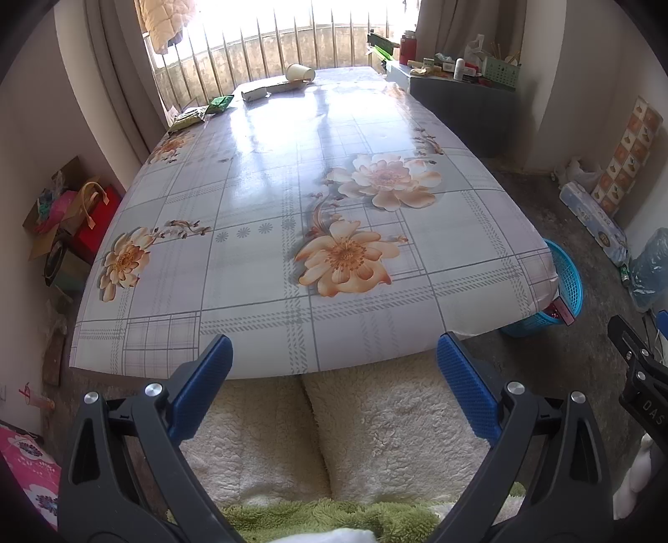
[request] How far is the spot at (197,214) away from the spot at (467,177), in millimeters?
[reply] Roughly 334 mm in a straight line.
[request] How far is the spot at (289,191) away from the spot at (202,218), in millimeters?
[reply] Roughly 109 mm in a straight line.
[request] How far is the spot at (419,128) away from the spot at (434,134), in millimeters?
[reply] Roughly 28 mm in a straight line.
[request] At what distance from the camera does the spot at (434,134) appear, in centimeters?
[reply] 33.9 cm from the camera.
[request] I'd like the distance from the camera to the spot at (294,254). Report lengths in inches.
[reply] Somewhere near 9.0 in.
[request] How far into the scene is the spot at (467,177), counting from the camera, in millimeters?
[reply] Estimated at 274 mm.
